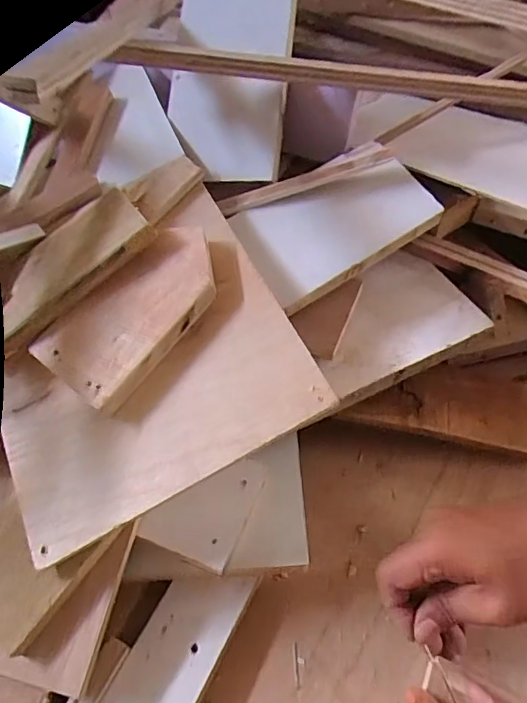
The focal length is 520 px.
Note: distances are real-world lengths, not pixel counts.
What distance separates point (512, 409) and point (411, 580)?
19.6cm

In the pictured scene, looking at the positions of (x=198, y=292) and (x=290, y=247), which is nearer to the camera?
(x=198, y=292)

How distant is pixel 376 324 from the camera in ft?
1.405

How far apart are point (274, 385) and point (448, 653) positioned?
0.223 meters

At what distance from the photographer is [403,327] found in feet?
1.412

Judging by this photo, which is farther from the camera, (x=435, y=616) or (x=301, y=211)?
(x=301, y=211)

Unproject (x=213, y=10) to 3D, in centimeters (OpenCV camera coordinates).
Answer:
(-5.9, -40.3, 61.3)

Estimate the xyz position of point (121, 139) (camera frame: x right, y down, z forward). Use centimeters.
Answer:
(-13.1, -19.4, 47.6)

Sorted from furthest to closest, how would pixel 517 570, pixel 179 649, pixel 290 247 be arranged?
1. pixel 290 247
2. pixel 179 649
3. pixel 517 570

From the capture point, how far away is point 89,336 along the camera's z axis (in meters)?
0.364

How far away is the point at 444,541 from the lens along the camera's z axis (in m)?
0.321

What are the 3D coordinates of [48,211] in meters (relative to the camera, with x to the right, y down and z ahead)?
(-0.177, -0.115, 0.427)

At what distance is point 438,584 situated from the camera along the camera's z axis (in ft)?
1.083

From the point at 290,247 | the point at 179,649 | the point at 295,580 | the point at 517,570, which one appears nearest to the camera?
the point at 517,570

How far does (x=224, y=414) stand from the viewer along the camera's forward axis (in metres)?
0.339

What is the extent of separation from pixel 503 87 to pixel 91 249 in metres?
0.360

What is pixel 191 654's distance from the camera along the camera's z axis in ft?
1.147

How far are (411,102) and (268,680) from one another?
0.475 m

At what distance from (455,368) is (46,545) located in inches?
14.18

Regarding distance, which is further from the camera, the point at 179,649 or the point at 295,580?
the point at 295,580

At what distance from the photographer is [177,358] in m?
0.357

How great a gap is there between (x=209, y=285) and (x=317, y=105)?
205 mm

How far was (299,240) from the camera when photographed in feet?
1.420
